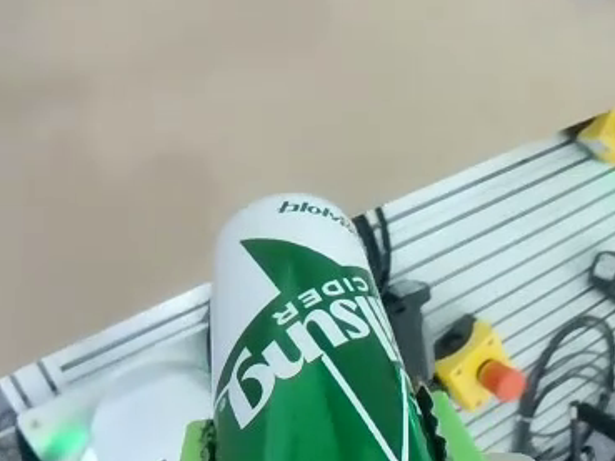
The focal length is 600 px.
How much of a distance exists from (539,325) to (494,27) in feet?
1.409

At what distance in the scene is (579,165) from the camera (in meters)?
0.685

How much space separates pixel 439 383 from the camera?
25.08 inches

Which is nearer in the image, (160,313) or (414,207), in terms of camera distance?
(160,313)

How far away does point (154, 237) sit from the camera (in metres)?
0.376

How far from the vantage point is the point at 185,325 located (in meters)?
0.528

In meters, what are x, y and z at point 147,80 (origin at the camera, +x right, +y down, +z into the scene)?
(-0.097, -0.091, 0.352)

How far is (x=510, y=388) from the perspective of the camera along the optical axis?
59.3 centimetres

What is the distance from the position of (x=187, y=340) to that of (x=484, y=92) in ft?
1.083

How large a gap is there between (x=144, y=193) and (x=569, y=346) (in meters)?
0.625

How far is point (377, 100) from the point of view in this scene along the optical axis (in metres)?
0.415

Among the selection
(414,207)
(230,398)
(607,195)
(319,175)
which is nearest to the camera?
(230,398)

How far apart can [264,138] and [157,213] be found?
83 mm

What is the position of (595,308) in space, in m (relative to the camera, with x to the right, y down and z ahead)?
(0.397, 0.104, 0.764)

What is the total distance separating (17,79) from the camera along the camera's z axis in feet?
1.053

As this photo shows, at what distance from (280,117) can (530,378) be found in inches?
21.24

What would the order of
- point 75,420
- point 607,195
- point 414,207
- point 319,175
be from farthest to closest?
point 607,195, point 414,207, point 75,420, point 319,175

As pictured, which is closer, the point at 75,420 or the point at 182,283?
the point at 182,283

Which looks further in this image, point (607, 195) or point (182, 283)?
point (607, 195)

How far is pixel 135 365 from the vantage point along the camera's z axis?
517 mm

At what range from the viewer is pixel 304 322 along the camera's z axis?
0.479 feet

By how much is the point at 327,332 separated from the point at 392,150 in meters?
0.303

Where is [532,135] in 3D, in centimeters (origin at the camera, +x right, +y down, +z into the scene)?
(18.7, -8.1, 47.8)
